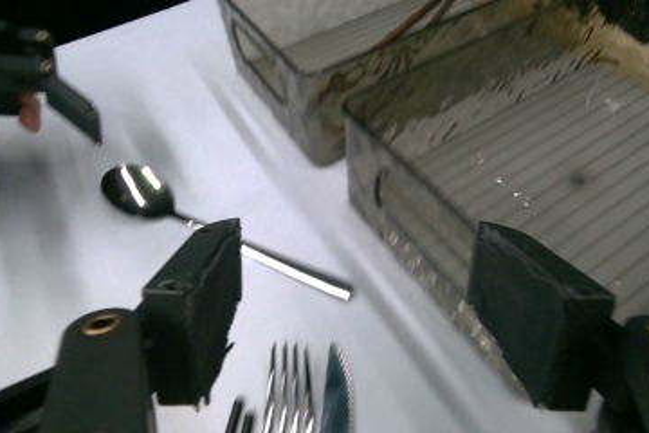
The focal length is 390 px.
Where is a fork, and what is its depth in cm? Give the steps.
Position in the image: (289, 406)
Edges: (267, 387), (310, 387)
Size in the image = 310 - 267 = 43 px
Real size ~ 2.2 cm
Distance from the camera = focal length * real size / size in the image = 390 * 2.2 / 43 = 20.0 cm
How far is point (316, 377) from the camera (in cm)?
19.4
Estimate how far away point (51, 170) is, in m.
0.299
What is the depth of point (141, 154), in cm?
30.1
